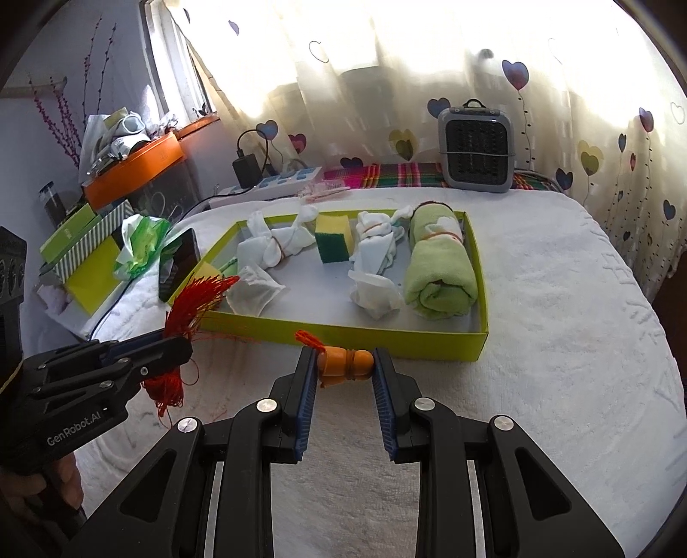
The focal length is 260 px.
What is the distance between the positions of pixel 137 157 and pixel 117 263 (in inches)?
9.05

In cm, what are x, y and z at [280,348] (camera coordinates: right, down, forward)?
(-5.0, 4.9, 20.7)

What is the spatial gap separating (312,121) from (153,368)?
49.9cm

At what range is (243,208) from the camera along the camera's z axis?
44.3 centimetres

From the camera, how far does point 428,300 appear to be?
0.580 ft

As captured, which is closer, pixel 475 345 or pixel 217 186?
pixel 475 345

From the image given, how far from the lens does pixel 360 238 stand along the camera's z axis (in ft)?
0.811

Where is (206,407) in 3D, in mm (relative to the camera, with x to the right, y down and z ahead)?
(-108, 95, 175)

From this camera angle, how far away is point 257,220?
10.91 inches

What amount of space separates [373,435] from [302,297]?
0.135 m

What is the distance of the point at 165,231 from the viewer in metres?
0.407

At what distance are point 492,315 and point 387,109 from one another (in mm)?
432

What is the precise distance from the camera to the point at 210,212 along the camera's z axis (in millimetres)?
461

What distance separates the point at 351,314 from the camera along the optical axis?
0.692ft

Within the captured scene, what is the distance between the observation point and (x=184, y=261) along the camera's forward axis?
0.325 meters

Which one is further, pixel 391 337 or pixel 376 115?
pixel 376 115

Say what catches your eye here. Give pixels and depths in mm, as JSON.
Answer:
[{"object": "grey heater", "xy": [475, 148], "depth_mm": 310}, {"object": "rolled green towel", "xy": [440, 264], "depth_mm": 169}]

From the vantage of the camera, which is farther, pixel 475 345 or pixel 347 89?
pixel 347 89
